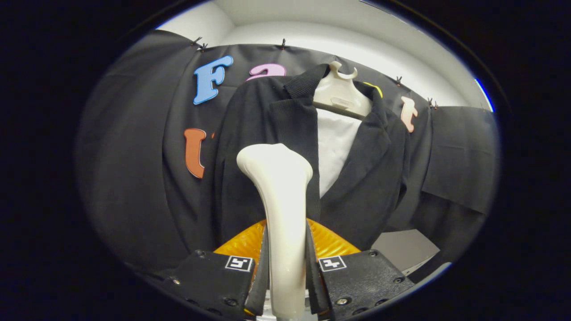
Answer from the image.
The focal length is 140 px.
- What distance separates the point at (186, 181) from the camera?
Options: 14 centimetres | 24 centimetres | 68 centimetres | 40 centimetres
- 68 centimetres
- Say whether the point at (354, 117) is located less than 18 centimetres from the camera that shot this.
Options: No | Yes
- No
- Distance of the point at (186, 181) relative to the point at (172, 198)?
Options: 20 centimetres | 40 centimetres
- 20 centimetres
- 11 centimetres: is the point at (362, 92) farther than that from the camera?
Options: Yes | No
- Yes
